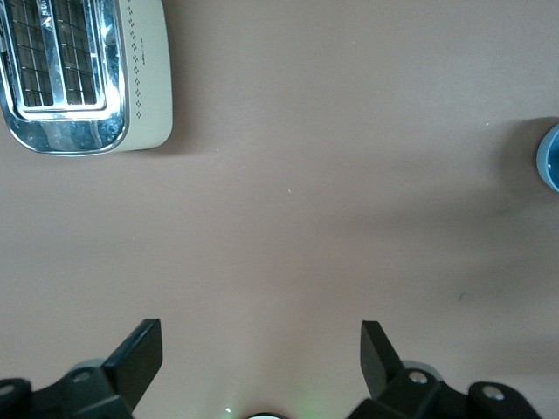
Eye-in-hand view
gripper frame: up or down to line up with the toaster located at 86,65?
It's up in the gripper's frame.

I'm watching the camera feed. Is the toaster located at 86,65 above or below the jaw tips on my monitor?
The toaster located at 86,65 appears above the jaw tips in the camera image.

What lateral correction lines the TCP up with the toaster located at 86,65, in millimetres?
It comes to 227 millimetres left.

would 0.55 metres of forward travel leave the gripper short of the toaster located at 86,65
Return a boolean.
false

